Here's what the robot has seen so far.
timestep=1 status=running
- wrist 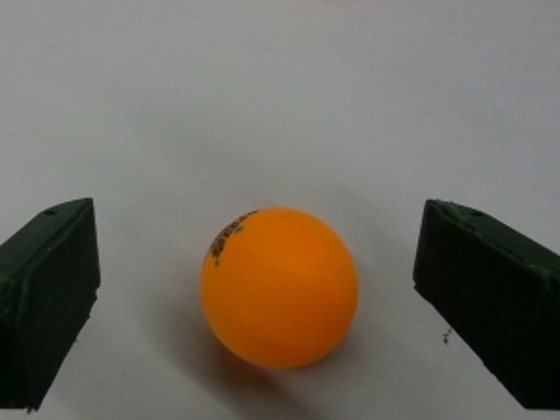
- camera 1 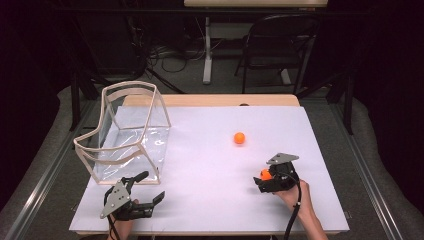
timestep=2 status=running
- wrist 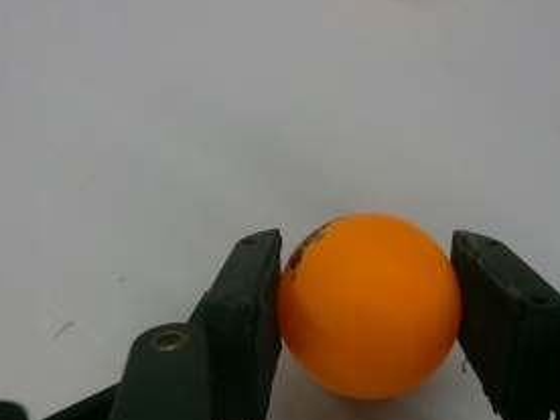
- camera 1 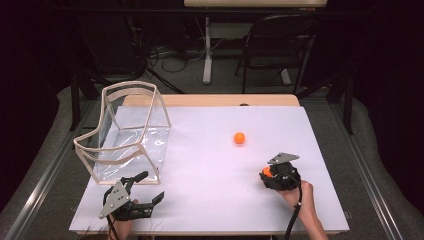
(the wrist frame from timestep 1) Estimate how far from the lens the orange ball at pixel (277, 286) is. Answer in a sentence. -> The orange ball at pixel (277, 286) appears at a camera distance of 8.9 centimeters.
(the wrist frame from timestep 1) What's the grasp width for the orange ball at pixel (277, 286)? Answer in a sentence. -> The estimated width of the orange ball at pixel (277, 286) is 3.7 centimeters.
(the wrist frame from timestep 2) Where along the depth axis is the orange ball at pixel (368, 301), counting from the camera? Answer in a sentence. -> The camera is separated from the orange ball at pixel (368, 301) by 7.3 centimeters.
